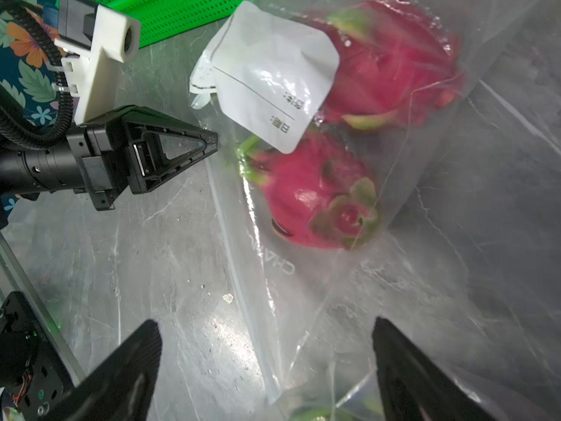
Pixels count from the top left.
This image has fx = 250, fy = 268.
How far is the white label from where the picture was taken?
178 mm

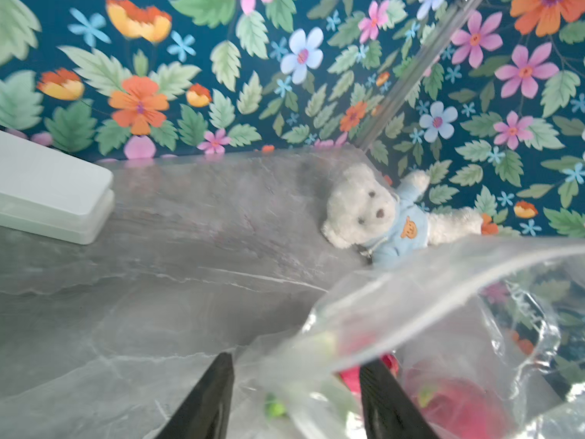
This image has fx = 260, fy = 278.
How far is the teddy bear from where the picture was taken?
432 mm

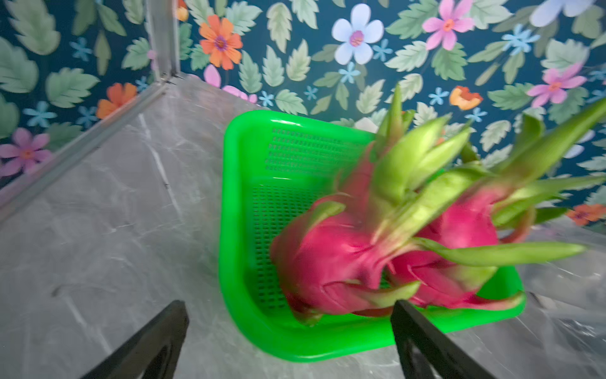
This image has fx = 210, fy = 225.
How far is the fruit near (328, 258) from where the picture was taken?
175 mm

